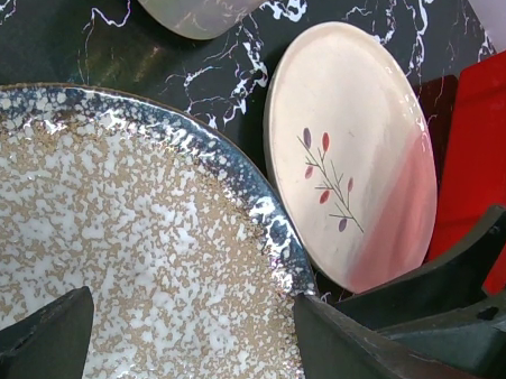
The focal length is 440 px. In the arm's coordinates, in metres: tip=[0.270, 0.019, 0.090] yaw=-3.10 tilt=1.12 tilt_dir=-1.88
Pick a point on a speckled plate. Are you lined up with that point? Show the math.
Speckled plate: at (1, 199)
Where the gripper would land if it went straight down: (108, 302)
Error right in the image ≈ -0.051 m
Error up in the image ≈ 0.042 m
Image right, in the arm's axes = (cos(yaw), sin(yaw)) = (cos(-3.10), sin(-3.10)) = (-0.999, -0.042)
Image up, in the arm's axes = (-sin(yaw), cos(yaw)) = (0.042, -0.999)
Move = error right · image right + error up · image up = -0.051 · (-0.999, -0.042) + 0.042 · (0.042, -0.999) = (0.053, -0.040) m
New position = tip + move = (0.270, 0.019) + (0.053, -0.040) = (0.323, -0.021) m
Length of the move = √(0.053² + (-0.040)²) = 0.066 m
Lined up (within 0.02 m)? 0.066 ≥ 0.02, so no
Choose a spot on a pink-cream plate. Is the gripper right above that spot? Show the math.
Pink-cream plate: at (348, 145)
Where the gripper would land if it went straight down: (108, 302)
Error right in the image ≈ 0.186 m
Error up in the image ≈ 0.120 m
Image right, in the arm's axes = (cos(yaw), sin(yaw)) = (cos(-3.10), sin(-3.10)) = (-0.999, -0.042)
Image up, in the arm's axes = (-sin(yaw), cos(yaw)) = (0.042, -0.999)
Move = error right · image right + error up · image up = 0.186 · (-0.999, -0.042) + 0.120 · (0.042, -0.999) = (-0.181, -0.128) m
New position = tip + move = (0.270, 0.019) + (-0.181, -0.128) = (0.089, -0.109) m
Length of the move = √((-0.181)² + (-0.128)²) = 0.222 m
Lined up (within 0.02 m)? 0.222 ≥ 0.02, so no
